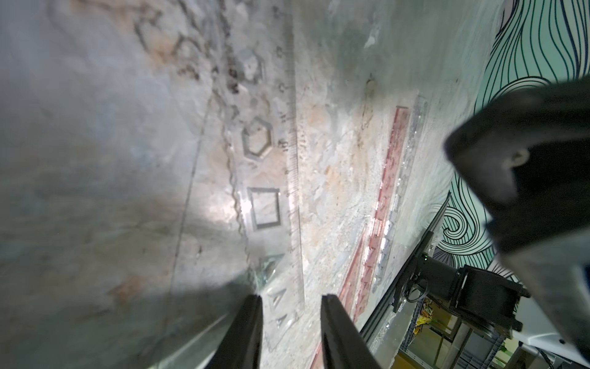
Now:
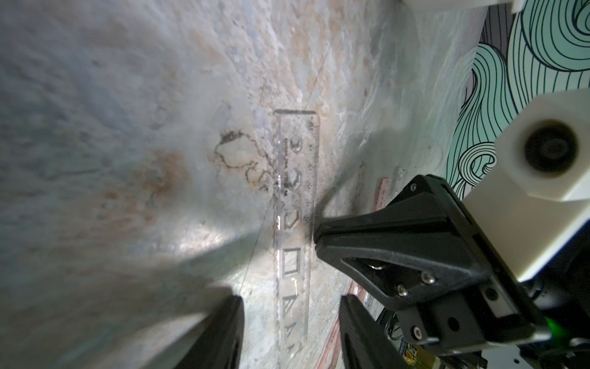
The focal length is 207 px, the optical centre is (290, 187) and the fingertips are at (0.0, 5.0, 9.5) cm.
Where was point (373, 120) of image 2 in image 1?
[385, 7]
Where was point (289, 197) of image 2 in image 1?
[246, 100]
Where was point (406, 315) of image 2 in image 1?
[434, 274]
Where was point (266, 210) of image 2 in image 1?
[204, 118]
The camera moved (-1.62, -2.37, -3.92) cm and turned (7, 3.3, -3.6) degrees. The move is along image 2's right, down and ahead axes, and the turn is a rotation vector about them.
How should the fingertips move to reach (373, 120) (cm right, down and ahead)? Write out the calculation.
Same point in image 1: (385, 7)
Lens distortion: small
With the camera's turn undone = (385, 7) rotated by (-7, -3.3, 3.6) degrees = (372, 56)
Disparity in y = 56 - 120 = -64 px
Pixels from centre = 56 - 187 = -131 px
Depth = (focal length · move down - pixels from centre · move ahead) / disparity = (207 · (-2.37) - (-131) · (-3.92)) / (-64) = (-490.59 - 513.52) / (-64) = -1004.11 / (-64) = 15.7 cm
Right of the camera ≈ 6.3 cm
Down from the camera ≈ -4.8 cm
From the fingertips = (right, down, depth) - fingertips = (6.3, -4.8, 15.7) - (0.0, 5.0, 9.5) = (6.3, -9.8, 6.2) cm
Between the fingers? no
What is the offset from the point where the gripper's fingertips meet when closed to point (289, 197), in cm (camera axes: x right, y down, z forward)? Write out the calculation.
Same point in image 1: (246, 100)
Lens distortion: small
With the camera's turn undone = (246, 100) rotated by (-7, -3.3, 3.6) degrees = (240, 125)
Disparity in y = 125 - 197 = -72 px
Pixels from centre = 125 - 187 = -62 px
Depth = (focal length · move down - pixels from centre · move ahead) / disparity = (207 · (-2.37) - (-62) · (-3.92)) / (-72) = (-490.59 - 243.04) / (-72) = -733.63 / (-72) = 10.2 cm
Right of the camera = (x - centre x) · depth / focal length = (289 - 290) · 10.2 / 207 = 0.0 cm
Down from the camera = (y - centre y) · depth / focal length = (197 - 187) · 10.2 / 207 = 0.5 cm
From the fingertips = (right, down, depth) - fingertips = (0.0, 0.5, 10.2) - (0.0, 5.0, 9.5) = (0.0, -4.5, 0.7) cm
Between the fingers? no
